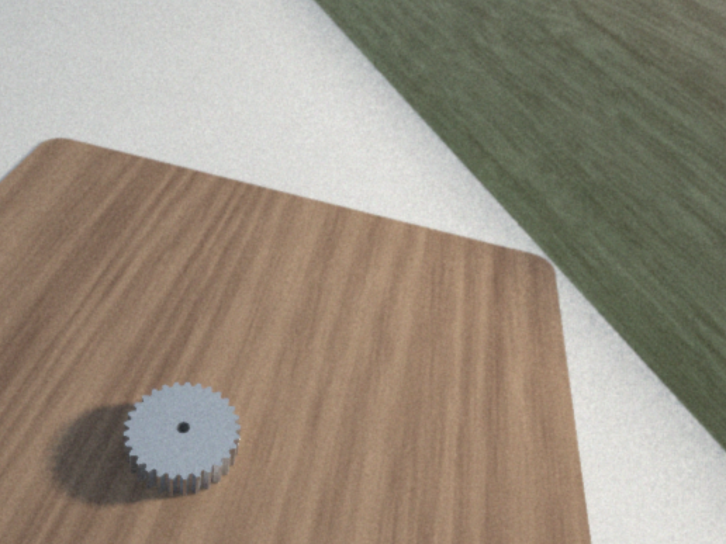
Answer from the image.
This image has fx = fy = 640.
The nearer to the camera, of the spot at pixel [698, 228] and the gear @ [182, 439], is the gear @ [182, 439].
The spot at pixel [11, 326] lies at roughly 30 centimetres from the camera.
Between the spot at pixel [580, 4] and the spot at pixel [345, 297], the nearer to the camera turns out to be the spot at pixel [345, 297].
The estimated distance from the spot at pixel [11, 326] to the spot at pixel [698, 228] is 58 centimetres.
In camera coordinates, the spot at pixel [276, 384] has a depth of 31 centimetres.
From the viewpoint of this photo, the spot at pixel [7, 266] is 33 centimetres away.
